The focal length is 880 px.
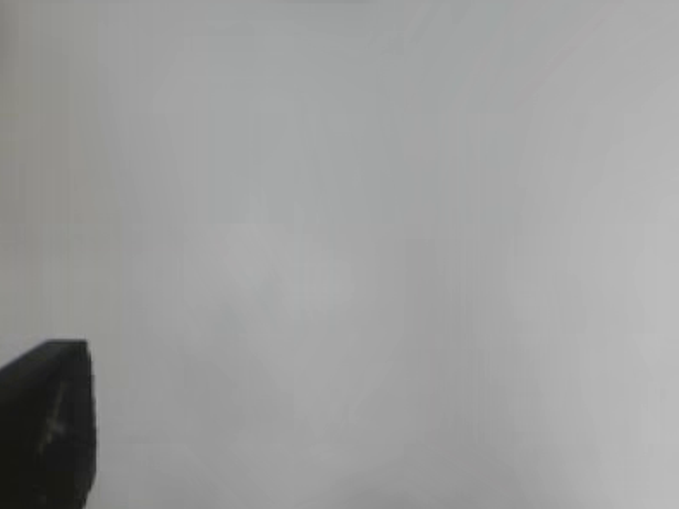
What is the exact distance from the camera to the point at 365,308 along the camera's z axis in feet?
1.059

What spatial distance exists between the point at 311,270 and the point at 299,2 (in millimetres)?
94

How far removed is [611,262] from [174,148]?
157 millimetres

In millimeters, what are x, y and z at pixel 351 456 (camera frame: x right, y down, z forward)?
(5, 76, 347)

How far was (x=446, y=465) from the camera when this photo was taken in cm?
34.5

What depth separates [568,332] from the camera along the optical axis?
0.320 metres

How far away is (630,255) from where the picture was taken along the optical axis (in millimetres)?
307

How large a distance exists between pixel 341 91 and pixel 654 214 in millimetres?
116

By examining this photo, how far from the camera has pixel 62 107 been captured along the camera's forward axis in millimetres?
301

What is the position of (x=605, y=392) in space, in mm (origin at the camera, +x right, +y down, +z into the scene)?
(99, 51, 328)

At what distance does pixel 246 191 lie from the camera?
0.309 meters

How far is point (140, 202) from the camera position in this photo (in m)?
0.313

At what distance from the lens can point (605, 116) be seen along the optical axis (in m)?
0.287

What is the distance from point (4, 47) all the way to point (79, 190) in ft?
0.173

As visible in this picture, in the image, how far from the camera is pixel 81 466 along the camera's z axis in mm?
123

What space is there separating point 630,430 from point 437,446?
7.2 centimetres

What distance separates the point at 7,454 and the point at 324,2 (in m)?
0.210

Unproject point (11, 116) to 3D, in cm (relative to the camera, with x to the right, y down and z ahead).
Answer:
(-10.8, -4.6, 30.1)
